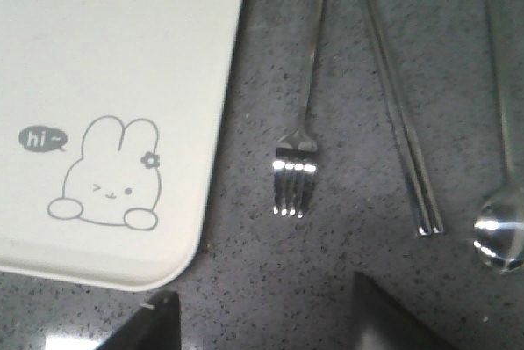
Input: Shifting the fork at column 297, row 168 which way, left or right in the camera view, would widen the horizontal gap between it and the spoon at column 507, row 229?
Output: left
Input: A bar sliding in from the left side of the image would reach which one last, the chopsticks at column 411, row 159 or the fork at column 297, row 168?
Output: the chopsticks
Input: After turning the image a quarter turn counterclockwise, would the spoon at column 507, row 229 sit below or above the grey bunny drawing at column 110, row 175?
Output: above
